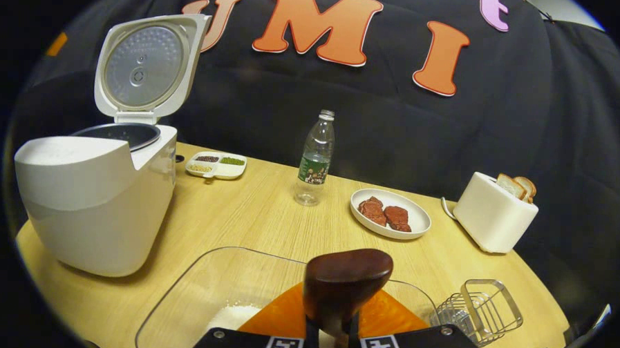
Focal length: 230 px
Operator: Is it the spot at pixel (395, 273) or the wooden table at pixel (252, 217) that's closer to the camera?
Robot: the spot at pixel (395, 273)
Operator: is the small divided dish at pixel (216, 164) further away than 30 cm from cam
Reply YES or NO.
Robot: YES
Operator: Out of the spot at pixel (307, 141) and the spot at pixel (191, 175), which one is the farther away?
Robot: the spot at pixel (191, 175)
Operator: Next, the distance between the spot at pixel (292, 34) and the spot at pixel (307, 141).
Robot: 41.7 cm
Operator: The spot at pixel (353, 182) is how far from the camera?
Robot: 66.0 cm
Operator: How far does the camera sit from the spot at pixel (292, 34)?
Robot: 53.8 cm
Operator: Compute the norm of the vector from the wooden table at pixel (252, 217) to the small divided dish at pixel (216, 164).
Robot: 26.0 cm
